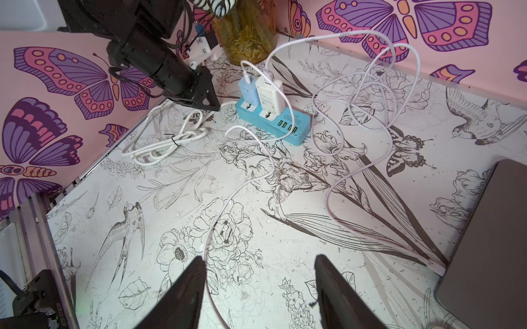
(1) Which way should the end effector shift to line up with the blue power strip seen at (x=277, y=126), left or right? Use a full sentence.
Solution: With respect to the fingers, the blue power strip seen at (x=277, y=126) is located on the right.
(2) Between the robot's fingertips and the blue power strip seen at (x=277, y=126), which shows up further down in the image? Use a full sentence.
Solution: In the image, the robot's fingertips appear further down.
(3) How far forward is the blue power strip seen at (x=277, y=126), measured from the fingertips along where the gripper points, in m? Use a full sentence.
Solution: The fingertips would draw level with the blue power strip seen at (x=277, y=126) after a forward move of 0.275 metres.
